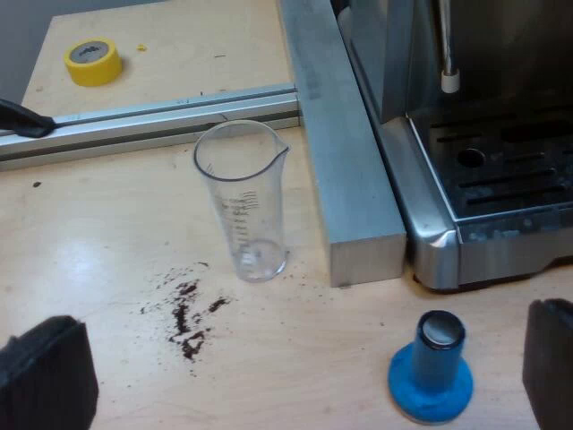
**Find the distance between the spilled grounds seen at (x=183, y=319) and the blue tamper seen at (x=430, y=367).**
17.9 centimeters

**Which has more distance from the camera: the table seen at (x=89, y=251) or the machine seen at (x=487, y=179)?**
That would be the table.

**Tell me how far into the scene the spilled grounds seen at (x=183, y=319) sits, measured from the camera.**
Roughly 38.7 centimeters from the viewpoint.

